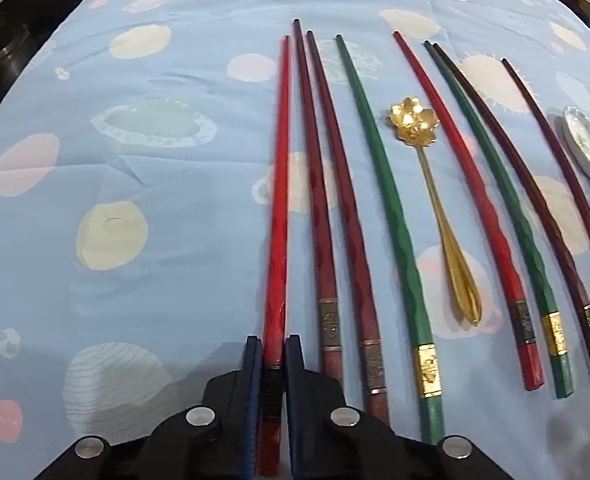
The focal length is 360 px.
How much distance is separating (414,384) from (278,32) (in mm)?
223

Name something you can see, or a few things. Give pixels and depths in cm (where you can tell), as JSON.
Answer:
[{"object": "white ceramic spoon", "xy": [584, 143]}, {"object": "gold flower spoon", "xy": [437, 198], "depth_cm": 16.3}]

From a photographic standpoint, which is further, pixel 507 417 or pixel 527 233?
pixel 527 233

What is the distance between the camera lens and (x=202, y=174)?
160mm

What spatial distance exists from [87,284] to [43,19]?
0.530 metres

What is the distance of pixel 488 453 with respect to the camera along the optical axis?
0.111 m

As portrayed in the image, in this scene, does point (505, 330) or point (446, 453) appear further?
point (505, 330)

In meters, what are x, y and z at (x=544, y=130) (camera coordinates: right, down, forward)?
(0.169, -0.075, 0.195)

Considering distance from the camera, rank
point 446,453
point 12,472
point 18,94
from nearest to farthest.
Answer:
point 446,453 < point 12,472 < point 18,94

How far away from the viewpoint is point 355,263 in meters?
0.143

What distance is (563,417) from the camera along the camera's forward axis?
0.117 meters

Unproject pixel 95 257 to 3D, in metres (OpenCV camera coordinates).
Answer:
(-0.084, 0.007, 0.137)

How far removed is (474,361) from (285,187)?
10.9 cm

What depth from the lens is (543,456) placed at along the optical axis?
0.357 ft

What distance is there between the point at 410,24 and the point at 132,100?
0.212 metres

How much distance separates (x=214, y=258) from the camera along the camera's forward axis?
0.141 metres

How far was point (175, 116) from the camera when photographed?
0.576 feet

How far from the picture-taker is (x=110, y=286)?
0.132 meters
